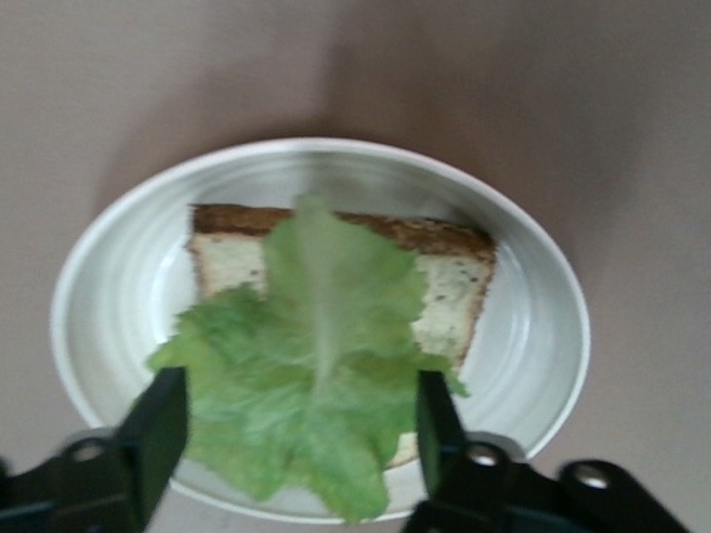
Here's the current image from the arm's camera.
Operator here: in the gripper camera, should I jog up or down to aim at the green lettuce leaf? up
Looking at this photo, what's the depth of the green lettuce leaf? 15.2 cm
